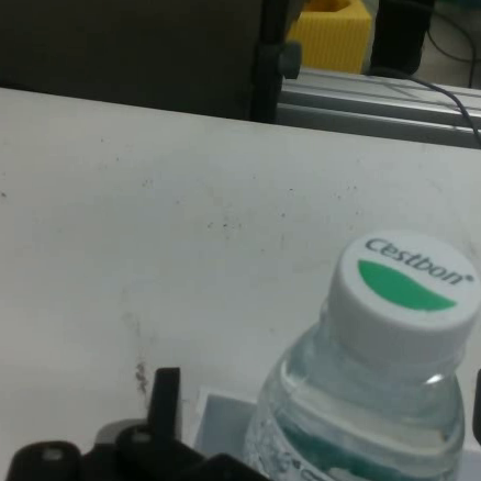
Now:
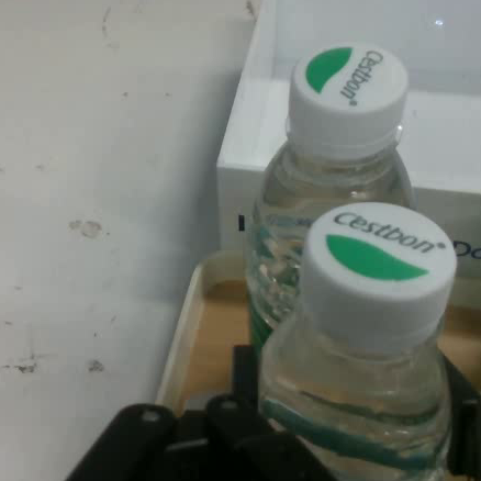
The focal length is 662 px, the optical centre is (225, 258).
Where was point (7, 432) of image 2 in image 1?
out of view
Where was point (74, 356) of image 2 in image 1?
out of view
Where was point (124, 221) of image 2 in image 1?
out of view
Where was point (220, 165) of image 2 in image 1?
out of view
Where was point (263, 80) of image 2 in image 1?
out of view
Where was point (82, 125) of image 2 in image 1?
out of view
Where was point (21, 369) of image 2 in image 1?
out of view
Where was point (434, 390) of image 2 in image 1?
moved
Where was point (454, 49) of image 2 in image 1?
out of view
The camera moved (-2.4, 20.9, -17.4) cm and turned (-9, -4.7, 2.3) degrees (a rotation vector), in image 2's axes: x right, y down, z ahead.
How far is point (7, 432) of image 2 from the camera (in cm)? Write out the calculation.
Match in image 1: out of view, so can't triangulate
Depth by eye ≈ 31.7 cm
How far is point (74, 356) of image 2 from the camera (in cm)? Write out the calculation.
Match in image 1: out of view, so can't triangulate
Depth by eye ≈ 34.0 cm
